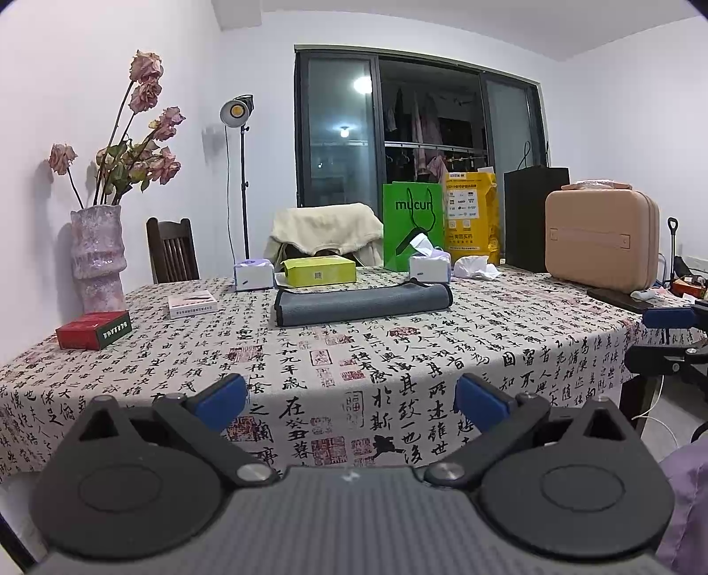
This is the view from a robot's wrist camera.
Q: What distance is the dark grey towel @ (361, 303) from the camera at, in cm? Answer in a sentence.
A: The depth at the dark grey towel @ (361, 303) is 52.6 cm.
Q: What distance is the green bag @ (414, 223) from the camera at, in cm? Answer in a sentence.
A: The depth at the green bag @ (414, 223) is 97.5 cm.
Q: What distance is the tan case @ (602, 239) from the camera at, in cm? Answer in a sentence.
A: The depth at the tan case @ (602, 239) is 59.0 cm.
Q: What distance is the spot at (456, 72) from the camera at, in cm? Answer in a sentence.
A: The depth at the spot at (456, 72) is 243.3 cm.
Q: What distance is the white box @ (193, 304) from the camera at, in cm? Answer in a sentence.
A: The depth at the white box @ (193, 304) is 57.8 cm.
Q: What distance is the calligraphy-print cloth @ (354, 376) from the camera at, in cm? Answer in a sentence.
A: The depth at the calligraphy-print cloth @ (354, 376) is 33.3 cm.
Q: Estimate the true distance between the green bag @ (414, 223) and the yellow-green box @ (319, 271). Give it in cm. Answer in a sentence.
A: Between the green bag @ (414, 223) and the yellow-green box @ (319, 271), the distance is 35.1 cm.
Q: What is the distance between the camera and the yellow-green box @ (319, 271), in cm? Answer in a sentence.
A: The yellow-green box @ (319, 271) has a depth from the camera of 81.6 cm.
